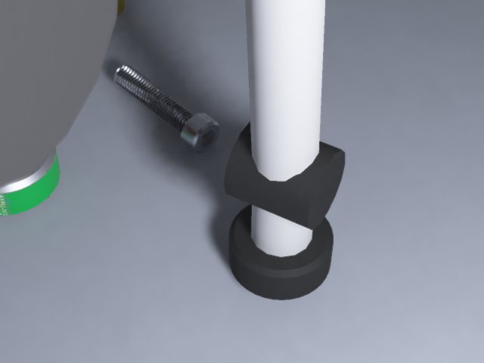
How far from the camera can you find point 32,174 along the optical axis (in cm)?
76.6

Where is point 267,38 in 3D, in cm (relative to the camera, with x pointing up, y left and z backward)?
(8.0, -1.4, -55.3)

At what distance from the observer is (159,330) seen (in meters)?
0.711

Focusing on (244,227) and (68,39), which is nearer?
(68,39)

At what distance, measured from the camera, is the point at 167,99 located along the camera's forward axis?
840 mm

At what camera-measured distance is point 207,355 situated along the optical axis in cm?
69.8

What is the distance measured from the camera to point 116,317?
2.357 ft

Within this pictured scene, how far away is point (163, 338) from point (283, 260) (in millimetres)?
103

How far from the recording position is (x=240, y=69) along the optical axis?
0.905 metres

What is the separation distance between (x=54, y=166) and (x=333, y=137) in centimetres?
23.8

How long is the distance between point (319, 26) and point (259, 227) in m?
0.191

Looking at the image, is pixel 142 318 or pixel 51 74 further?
pixel 142 318

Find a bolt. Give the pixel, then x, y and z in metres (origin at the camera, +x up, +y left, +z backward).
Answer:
(170,110), at (0.061, 0.061, -0.835)

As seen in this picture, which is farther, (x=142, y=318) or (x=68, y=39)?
(x=142, y=318)

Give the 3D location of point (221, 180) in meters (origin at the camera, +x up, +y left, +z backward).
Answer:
(0.001, 0.016, -0.812)

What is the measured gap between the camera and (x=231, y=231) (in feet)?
2.405

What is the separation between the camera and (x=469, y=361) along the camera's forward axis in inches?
27.42

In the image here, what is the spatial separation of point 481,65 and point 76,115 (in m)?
0.765
